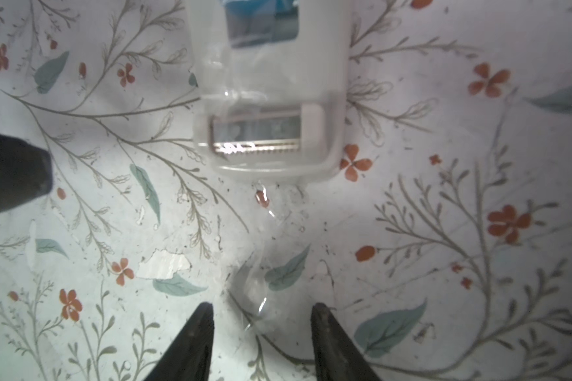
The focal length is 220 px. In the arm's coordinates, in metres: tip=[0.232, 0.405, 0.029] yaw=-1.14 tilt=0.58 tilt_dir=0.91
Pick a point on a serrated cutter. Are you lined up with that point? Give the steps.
Serrated cutter: at (256, 146)
Going straight down, the gripper lands at: (268, 308)
Offset right in the picture ≈ 0.008 m, ignoring height (the point only appears left of the landing spot because of the viewpoint)
Offset up in the picture ≈ 0.060 m
Picture right, in the arm's axes = (cos(yaw), sin(yaw)) = (cos(-1.14), sin(-1.14)) = (0.418, -0.909)
Picture up, in the arm's axes = (-sin(yaw), cos(yaw)) = (0.909, 0.418)
Move = offset right × picture right + offset up × picture up = 0.008 × (0.418, -0.909) + 0.060 × (0.909, 0.418) = (0.058, 0.018) m
New position = tip + move = (0.232, 0.405) + (0.058, 0.018) = (0.290, 0.423) m
Distance to move = √(0.058² + 0.018²) = 0.061 m
Lined up (within 0.02 m)? 0.061 ≥ 0.02, so no
